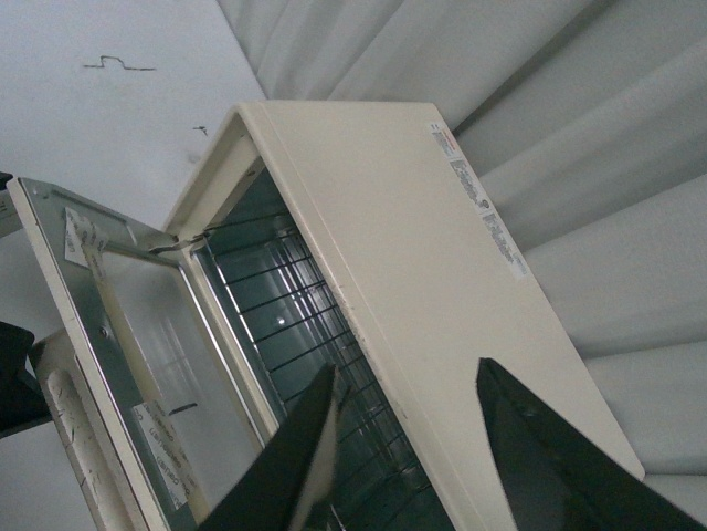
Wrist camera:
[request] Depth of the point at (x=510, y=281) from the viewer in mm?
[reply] 337
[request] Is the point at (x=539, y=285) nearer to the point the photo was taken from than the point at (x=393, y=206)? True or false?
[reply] false
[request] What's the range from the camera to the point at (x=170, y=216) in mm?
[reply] 322
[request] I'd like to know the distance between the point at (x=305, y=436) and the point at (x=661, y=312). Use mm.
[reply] 318
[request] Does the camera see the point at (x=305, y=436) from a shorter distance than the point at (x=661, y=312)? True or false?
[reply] true
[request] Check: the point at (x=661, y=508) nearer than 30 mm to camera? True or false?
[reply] false
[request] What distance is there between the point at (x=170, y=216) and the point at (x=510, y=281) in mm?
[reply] 260
